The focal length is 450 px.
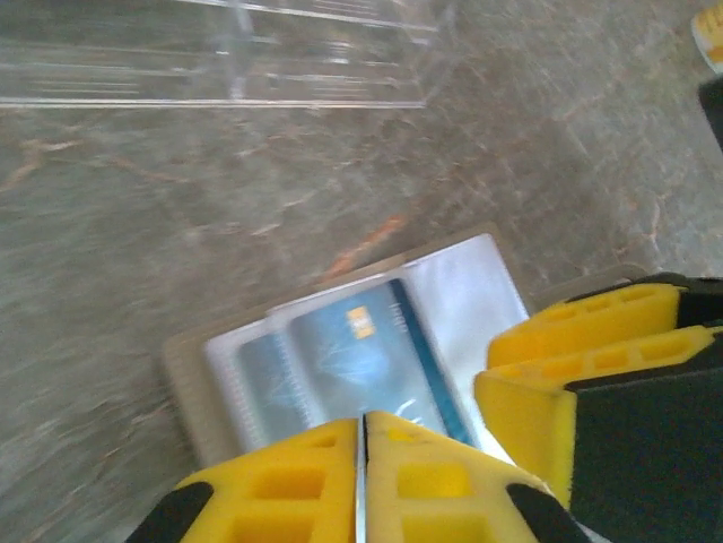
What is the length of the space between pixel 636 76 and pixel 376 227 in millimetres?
292

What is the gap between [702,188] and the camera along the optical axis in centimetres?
34.4

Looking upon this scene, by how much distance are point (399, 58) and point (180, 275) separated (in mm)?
155

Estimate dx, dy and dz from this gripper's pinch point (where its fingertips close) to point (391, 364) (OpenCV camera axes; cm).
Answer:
(1.2, -0.1, 7.2)

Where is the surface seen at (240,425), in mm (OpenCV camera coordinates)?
(-37, 48, 140)

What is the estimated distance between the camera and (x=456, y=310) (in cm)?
18.9

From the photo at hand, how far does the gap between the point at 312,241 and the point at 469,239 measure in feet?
0.269

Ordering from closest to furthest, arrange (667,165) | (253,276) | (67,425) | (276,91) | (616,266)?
(67,425)
(253,276)
(276,91)
(616,266)
(667,165)

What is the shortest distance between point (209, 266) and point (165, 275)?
0.58 inches

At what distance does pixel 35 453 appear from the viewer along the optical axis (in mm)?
119

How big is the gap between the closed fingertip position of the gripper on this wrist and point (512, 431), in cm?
5.4

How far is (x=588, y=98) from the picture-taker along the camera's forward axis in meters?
0.301

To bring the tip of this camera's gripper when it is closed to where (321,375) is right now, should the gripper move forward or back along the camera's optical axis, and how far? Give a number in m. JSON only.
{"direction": "forward", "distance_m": 0.057}

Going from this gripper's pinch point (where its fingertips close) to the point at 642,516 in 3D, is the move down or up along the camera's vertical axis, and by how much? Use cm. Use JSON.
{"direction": "down", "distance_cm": 2.3}

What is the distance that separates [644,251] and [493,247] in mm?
140

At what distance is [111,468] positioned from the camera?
0.126 m

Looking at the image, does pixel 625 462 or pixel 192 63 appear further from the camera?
pixel 192 63

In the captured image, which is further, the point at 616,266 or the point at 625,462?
the point at 616,266

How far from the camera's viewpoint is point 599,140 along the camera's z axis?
293 mm

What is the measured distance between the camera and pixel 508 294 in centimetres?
20.5

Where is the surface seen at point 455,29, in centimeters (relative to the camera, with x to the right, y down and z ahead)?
(5.7, -13.9, 25.3)

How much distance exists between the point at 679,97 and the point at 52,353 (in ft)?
1.527

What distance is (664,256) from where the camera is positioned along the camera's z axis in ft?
0.958

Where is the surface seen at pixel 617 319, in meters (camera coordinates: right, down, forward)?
(0.084, 0.015, 0.142)

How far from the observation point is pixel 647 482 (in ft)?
0.332

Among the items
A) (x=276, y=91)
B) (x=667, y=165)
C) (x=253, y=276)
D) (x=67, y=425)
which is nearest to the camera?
(x=67, y=425)
